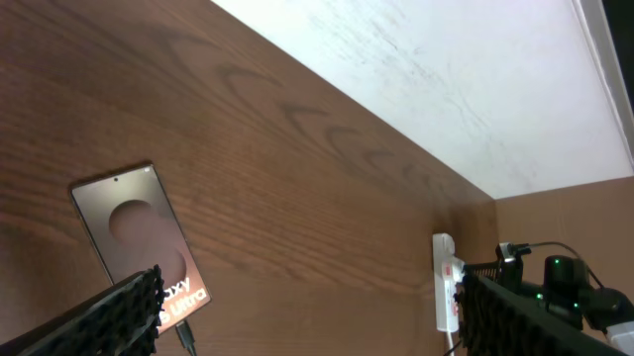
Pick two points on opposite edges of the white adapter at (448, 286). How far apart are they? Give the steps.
Actual span ≈ 20.6 cm
Edges: (448, 234), (448, 331)
Apparent span = 331 - 234 = 97 px
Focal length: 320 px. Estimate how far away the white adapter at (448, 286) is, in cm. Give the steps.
Distance from the camera = focal length × actual span / apparent span = 320 × 20.6 / 97 = 68.0 cm
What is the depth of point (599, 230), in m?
0.86
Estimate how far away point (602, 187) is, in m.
0.89
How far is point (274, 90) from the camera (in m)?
0.50
